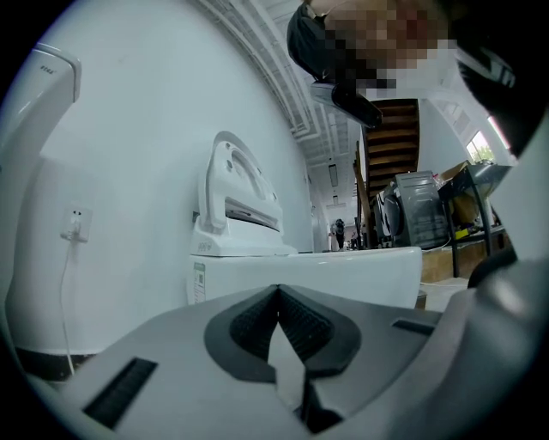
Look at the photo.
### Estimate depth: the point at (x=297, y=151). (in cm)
229.7 cm

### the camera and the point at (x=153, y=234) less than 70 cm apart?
Yes

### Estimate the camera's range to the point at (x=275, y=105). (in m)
1.595 m

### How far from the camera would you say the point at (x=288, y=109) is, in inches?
65.1 in

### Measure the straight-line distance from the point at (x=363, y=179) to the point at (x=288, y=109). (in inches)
98.6 in

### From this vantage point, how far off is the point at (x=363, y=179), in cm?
288.4 cm

